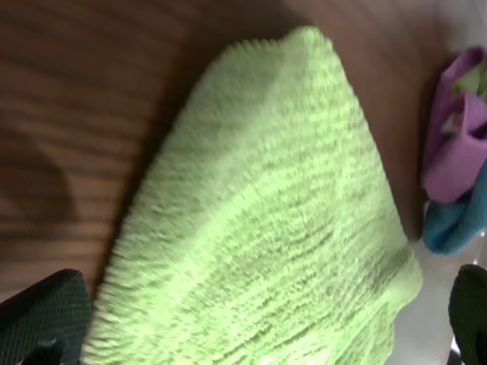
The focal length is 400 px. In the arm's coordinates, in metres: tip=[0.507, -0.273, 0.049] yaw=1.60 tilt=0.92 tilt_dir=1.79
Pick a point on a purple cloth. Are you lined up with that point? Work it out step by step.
Purple cloth: at (458, 150)
Spot straight below the gripper: (147, 229)
Error right in the image: about 0.250 m
Error up in the image: about -0.030 m (measured parallel to the ground, though from here the point appears above the landing spot)
Image right, in the arm's axes = (cos(yaw), sin(yaw)) = (cos(1.60), sin(1.60)) = (-0.029, 1.000)
Image up, in the arm's axes = (-sin(yaw), cos(yaw)) = (-1.000, -0.029)
Move = error right * image right + error up * image up = 0.250 * (-0.029, 1.000) + (-0.030) * (-1.000, -0.029) = (0.023, 0.251) m
Target = tip + move = (0.507, -0.273) + (0.023, 0.251) = (0.530, -0.022) m
Length of the move = sqrt(0.023^2 + 0.251^2) = 0.252 m
Lined up (within 0.02 m)? 0.252 >= 0.02, so no
